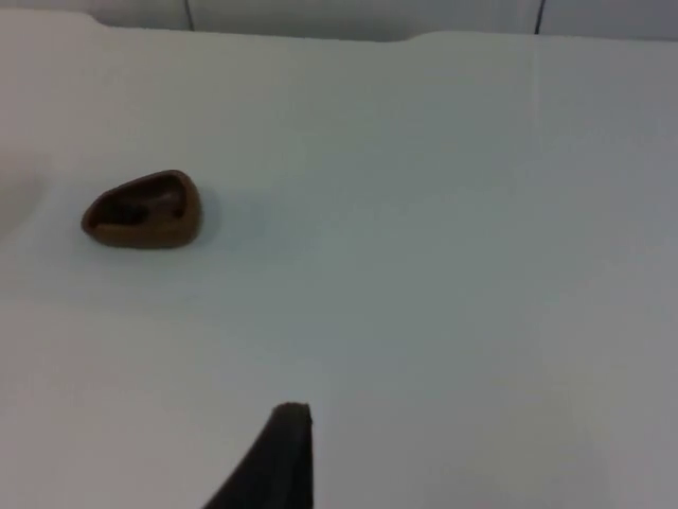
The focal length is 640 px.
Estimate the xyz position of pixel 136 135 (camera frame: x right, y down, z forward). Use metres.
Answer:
(-0.194, -0.133, 0.625)

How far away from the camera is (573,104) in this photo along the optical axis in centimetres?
62.5

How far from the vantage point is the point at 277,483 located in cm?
8.8

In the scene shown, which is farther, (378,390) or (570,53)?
(570,53)

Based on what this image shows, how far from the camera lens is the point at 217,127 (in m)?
0.626

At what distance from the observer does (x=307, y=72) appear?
0.681m

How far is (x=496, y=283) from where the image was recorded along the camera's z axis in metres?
0.486

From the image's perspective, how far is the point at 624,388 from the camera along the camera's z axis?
0.425m

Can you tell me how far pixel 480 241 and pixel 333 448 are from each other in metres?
0.209

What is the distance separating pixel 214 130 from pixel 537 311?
347 mm

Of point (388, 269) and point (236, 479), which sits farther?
point (388, 269)

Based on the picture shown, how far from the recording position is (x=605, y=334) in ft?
1.485

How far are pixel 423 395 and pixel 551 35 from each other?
1.542 feet

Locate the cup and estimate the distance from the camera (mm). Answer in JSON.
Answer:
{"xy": [143, 210], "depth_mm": 544}

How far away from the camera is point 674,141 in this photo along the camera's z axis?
0.583 meters

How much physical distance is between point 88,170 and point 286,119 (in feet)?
0.622

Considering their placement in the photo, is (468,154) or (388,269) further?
(468,154)

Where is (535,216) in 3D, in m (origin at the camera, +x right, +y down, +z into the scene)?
(0.161, -0.046, 0.529)
